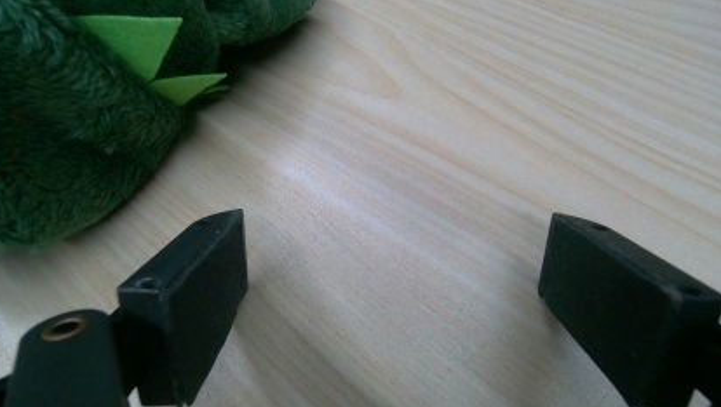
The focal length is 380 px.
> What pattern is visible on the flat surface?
A streaked wood-grain pattern.
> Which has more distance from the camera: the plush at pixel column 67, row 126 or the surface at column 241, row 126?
The surface at column 241, row 126.
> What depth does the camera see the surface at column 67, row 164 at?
95 millimetres.
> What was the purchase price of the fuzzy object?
The photo does not reveal its price.
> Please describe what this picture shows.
The picture shows a close view of a light wood-grain surface, with two black gripper fingers at the lower edges and part of a dark green plush object with lighter green pointed pieces at the upper left.
